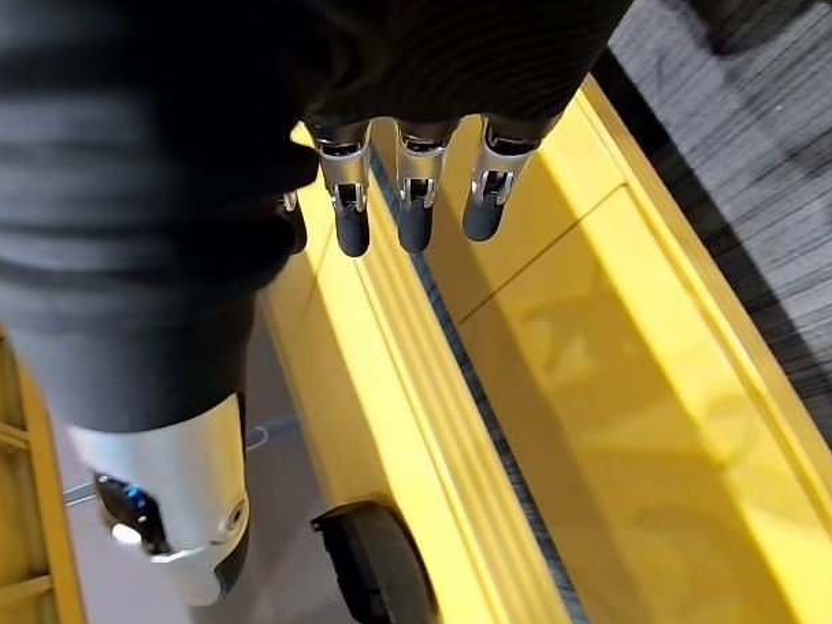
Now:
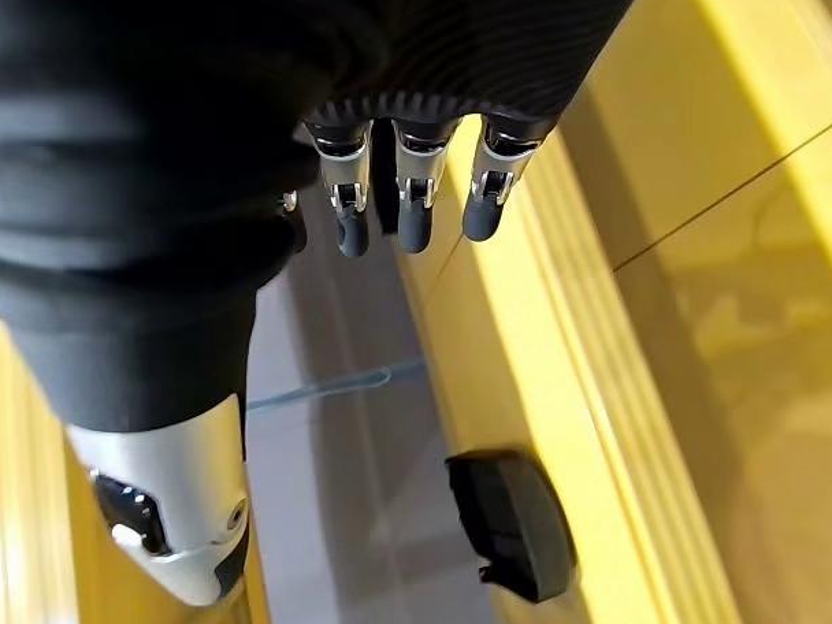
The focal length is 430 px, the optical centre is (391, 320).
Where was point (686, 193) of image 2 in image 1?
[514, 250]
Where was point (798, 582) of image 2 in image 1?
[643, 588]
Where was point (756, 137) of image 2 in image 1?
[559, 205]
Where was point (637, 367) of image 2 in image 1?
[468, 408]
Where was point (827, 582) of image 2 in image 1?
[665, 584]
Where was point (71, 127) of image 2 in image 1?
on the gripper
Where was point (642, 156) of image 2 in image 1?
hidden
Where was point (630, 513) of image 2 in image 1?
[472, 552]
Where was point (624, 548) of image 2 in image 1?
[471, 588]
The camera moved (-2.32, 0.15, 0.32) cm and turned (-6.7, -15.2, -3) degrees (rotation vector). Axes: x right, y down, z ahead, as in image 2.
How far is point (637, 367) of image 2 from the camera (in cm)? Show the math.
Match in image 1: (468, 408)
Lens distortion: small
With the camera's turn undone = (468, 408) rotated by (6.7, 15.2, 3) degrees = (588, 369)
Disparity in x = 588 - 637 = -49 px
Pixels from centre = 588 - 391 = 197 px
Depth = (focal length * move right - pixels from centre * move ahead) / disparity = (430 * (-2.32) - 197 * 0.32) / (-49) = (-997.6 - 63.04) / (-49) = -1060.64 / (-49) = 21.6 cm
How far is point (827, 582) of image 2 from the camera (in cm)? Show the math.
Match in image 1: (665, 584)
Lens distortion: too large to triangulate
Estimated depth: about 45.4 cm
